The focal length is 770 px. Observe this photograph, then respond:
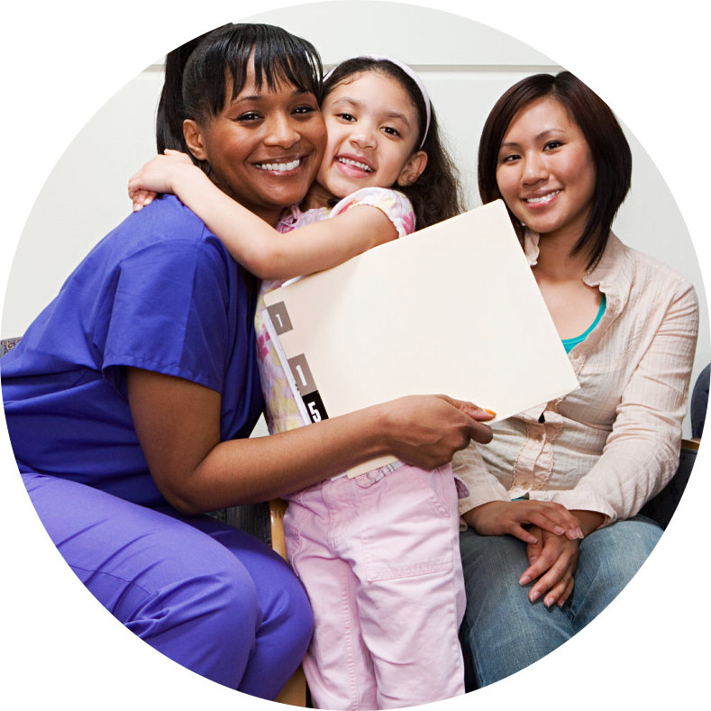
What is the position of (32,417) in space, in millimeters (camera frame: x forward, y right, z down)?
(1209, -508, 98)

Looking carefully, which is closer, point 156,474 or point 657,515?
point 156,474

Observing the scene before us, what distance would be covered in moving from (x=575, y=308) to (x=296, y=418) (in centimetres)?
62

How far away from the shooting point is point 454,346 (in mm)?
1175

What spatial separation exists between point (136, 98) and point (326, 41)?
1.63 feet

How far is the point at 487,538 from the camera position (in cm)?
136

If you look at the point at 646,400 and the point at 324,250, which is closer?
the point at 324,250

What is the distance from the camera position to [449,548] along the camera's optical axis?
1173 millimetres

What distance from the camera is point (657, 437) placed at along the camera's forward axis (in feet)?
4.52

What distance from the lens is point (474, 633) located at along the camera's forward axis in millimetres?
1254

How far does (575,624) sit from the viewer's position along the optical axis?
4.21ft

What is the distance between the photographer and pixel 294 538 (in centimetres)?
125

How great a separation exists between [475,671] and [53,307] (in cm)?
90

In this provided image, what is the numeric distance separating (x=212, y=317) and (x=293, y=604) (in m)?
0.44

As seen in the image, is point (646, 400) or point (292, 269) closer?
point (292, 269)

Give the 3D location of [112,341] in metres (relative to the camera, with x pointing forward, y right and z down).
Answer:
(1.07, -0.34, -0.02)

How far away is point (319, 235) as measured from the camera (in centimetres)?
114

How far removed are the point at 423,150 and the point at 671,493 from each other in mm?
815

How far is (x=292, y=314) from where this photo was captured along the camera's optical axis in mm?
1186

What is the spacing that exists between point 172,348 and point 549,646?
74cm

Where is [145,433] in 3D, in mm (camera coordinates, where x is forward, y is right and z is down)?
(1101, -301, 112)
